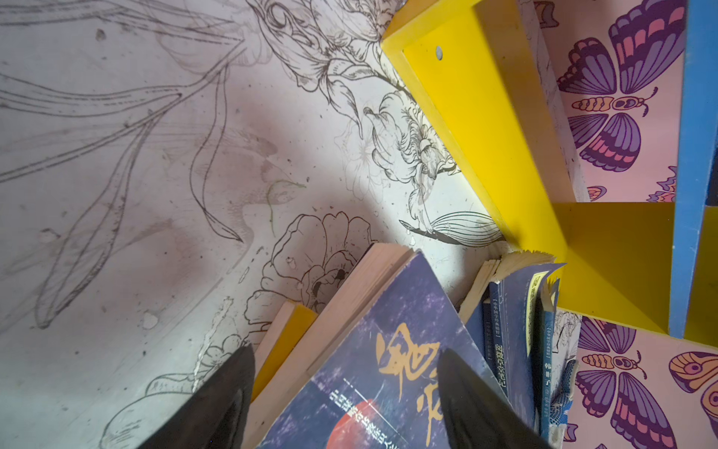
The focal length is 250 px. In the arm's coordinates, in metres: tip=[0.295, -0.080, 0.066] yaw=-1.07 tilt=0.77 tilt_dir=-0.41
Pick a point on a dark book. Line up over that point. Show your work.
Dark book: pixel (524, 268)
Where the gripper would land: (289, 324)
Offset right in the image: about 0.236 m
Offset up in the image: about 0.001 m
Image right, in the arm's axes = (cos(yaw), sin(yaw)) = (cos(-1.07), sin(-1.07)) = (0.480, -0.877)
Image up, in the arm's axes = (-sin(yaw), cos(yaw)) = (0.877, 0.480)
Move = offset right * image right + offset up * image up = 0.236 * (0.480, -0.877) + 0.001 * (0.877, 0.480) = (0.114, -0.206) m
New position = tip + move = (0.295, -0.080) + (0.114, -0.206) = (0.409, -0.286) m
Distance to move = sqrt(0.114^2 + (-0.206)^2) = 0.235 m
Lined up to begin with (within 0.02 m)? 0.235 >= 0.02, so no
